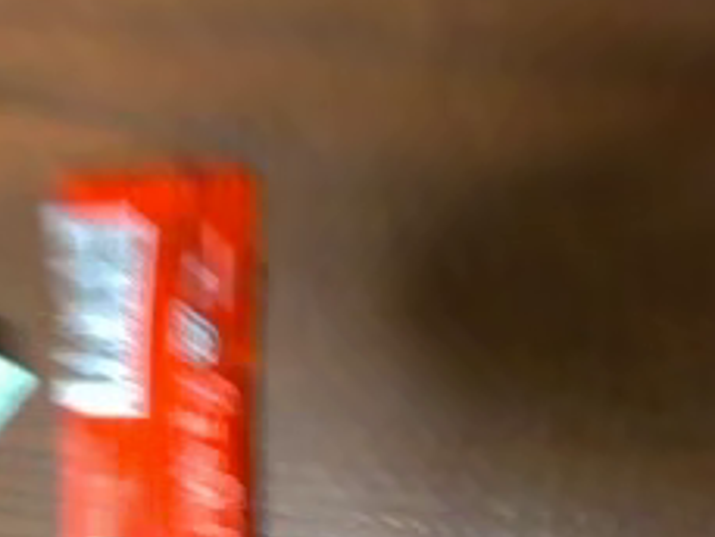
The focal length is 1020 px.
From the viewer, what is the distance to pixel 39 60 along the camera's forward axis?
18.1 centimetres

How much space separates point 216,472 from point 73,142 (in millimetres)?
64

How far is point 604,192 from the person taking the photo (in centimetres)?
16.3

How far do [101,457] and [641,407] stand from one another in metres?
0.085

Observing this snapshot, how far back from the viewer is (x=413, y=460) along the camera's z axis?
16.4 centimetres

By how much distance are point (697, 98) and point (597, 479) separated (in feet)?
0.188

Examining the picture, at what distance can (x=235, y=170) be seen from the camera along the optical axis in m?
0.173

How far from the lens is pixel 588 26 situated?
166mm

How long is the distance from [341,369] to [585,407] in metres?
0.036

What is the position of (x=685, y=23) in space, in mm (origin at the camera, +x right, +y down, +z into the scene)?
(46, -36, 164)

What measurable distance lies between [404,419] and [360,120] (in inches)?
1.91

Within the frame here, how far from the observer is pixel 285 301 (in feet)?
0.556

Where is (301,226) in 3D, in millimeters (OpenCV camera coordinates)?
(-10, -7, 170)

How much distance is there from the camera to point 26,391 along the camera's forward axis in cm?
17.5

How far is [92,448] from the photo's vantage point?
171 mm

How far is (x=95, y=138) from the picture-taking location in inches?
6.98

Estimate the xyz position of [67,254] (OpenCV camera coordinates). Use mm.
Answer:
(-52, -3, 175)
